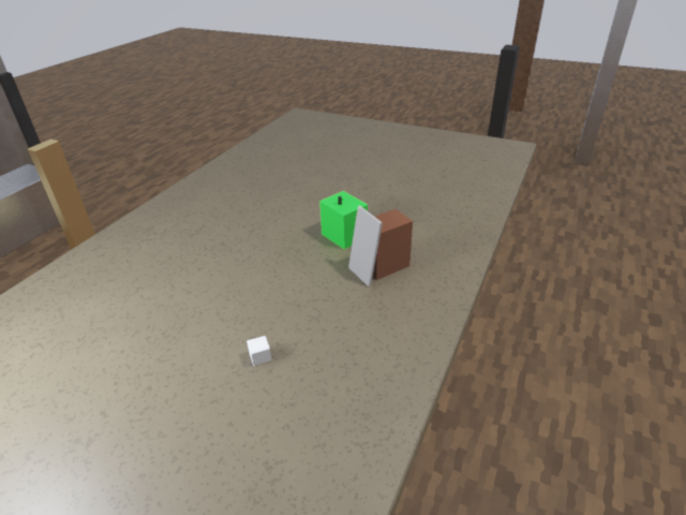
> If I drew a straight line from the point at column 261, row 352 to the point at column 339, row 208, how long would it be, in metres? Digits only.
0.293
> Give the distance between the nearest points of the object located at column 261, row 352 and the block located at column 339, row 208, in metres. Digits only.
0.246
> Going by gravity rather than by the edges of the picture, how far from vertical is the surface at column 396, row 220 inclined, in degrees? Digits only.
89
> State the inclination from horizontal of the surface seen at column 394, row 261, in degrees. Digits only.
90
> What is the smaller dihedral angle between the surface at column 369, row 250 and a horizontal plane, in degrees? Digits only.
81
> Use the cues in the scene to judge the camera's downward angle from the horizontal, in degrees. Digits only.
36
